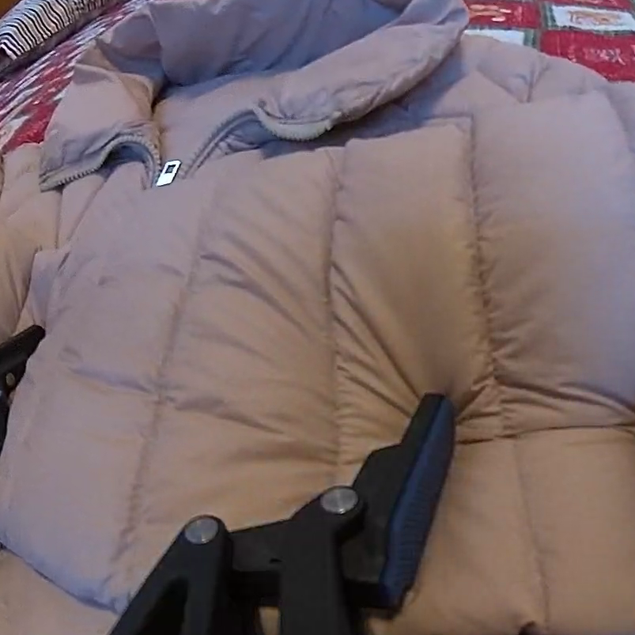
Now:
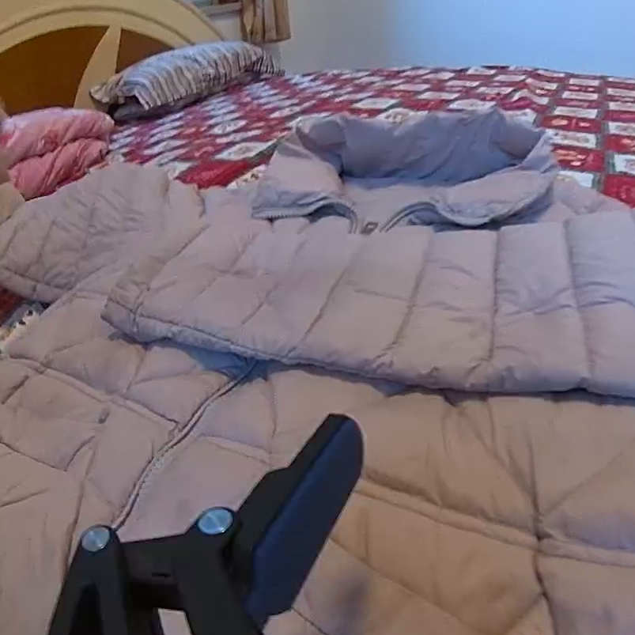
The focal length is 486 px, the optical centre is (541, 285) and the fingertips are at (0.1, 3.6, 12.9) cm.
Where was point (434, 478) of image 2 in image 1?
out of view
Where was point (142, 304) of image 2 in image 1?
out of view
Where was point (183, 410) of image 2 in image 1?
out of view
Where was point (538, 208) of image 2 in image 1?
[439, 85]
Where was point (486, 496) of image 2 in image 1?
out of view
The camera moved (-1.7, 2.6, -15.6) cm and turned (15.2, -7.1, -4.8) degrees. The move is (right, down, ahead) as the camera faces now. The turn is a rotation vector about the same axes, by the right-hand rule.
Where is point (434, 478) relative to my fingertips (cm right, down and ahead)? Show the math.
Match in image 1: out of view, so can't triangulate
Estimated depth ≈ 16.7 cm
Right of the camera ≈ -4.0 cm
Down from the camera ≈ 7.2 cm
From the fingertips = (right, down, depth) - fingertips = (-4.0, 7.2, 16.7) - (0.1, 3.6, 12.9) = (-4.1, 3.6, 3.8) cm
Would closing now pinch that exact spot? no
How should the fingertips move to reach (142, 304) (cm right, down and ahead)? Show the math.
Match in image 1: out of view, so can't triangulate
Estimated depth ≈ 22.2 cm
Right of the camera ≈ -24.3 cm
Down from the camera ≈ 1.1 cm
From the fingertips = (right, down, depth) - fingertips = (-24.3, 1.1, 22.2) - (0.1, 3.6, 12.9) = (-24.4, -2.5, 9.3) cm
Would closing now pinch that exact spot? no
